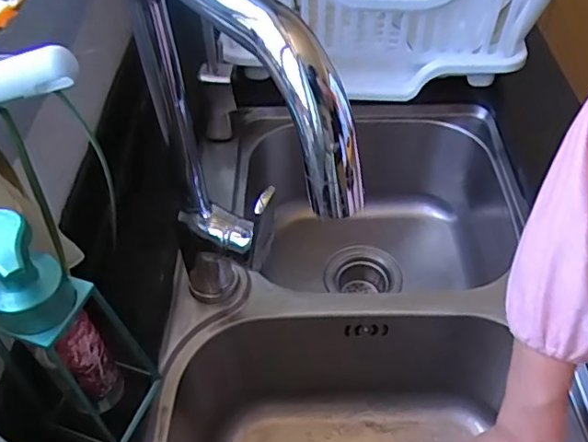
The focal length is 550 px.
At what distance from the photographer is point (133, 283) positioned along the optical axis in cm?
57.4

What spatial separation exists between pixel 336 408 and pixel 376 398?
0.050 metres

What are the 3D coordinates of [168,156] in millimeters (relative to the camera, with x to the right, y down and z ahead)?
(-134, -69, 598)

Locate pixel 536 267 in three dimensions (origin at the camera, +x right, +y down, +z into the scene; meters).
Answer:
(0.173, 0.033, 0.383)

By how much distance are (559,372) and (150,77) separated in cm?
36.7

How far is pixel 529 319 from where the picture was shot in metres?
0.388

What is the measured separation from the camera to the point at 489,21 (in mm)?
700

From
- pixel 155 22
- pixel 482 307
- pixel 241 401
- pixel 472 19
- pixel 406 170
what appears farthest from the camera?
pixel 406 170

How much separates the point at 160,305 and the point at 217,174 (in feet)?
0.717

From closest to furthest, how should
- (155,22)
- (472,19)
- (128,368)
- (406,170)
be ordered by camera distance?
(155,22) → (128,368) → (472,19) → (406,170)

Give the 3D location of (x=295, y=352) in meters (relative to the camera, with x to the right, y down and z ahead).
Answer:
(0.002, 0.156, 0.638)

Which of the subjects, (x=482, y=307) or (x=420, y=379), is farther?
(x=420, y=379)

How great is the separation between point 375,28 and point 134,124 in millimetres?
365

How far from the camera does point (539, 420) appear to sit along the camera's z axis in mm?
392

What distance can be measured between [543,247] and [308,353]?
0.338 m

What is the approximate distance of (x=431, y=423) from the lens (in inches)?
24.72

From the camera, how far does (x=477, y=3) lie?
666 mm

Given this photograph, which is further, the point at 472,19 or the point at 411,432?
the point at 472,19

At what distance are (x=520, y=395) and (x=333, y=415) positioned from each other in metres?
0.281

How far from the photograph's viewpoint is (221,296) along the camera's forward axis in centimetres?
54.2

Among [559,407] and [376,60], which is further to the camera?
[376,60]

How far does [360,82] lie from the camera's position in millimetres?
722

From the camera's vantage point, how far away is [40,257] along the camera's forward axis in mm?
340
